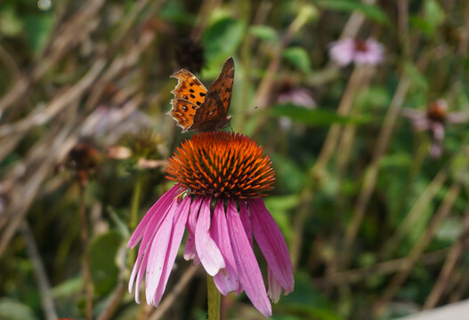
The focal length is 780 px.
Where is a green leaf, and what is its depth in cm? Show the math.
Position in the image: (314, 116)
Opposite edges: (270, 110), (367, 121)
Size in pixels = √((367 − 270)² + (121 − 110)²) = 98 px
Real size ≈ 4.6 cm
Distance from the camera = focal length × real size ÷ size in pixels = 780 × 4.6 ÷ 98 = 36.6 cm
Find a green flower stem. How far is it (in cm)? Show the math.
Position in the image: (135, 209)
Opposite edges: (130, 265), (139, 171)
Size in pixels = √((139 − 130)² + (265 − 171)²) = 94 px
Real size ≈ 4.0 cm
Distance from the camera = focal length × real size ÷ size in pixels = 780 × 4.0 ÷ 94 = 33.2 cm
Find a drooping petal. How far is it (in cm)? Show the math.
Position in the image: (246, 262)
Opposite edges: (230, 199), (266, 316)
Size in pixels = √((266 − 230)² + (316 − 199)²) = 122 px
Real size ≈ 3.8 cm
Distance from the camera = focal length × real size ÷ size in pixels = 780 × 3.8 ÷ 122 = 24.3 cm
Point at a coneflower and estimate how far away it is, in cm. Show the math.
Position in the image: (214, 220)
Opposite edges: (216, 132), (218, 290)
Size in pixels = √((218 − 216)² + (290 − 132)²) = 158 px
Real size ≈ 5.2 cm
Distance from the camera = focal length × real size ÷ size in pixels = 780 × 5.2 ÷ 158 = 25.7 cm
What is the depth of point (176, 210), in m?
0.26
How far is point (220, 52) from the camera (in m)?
0.38
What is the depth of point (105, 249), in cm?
35.3
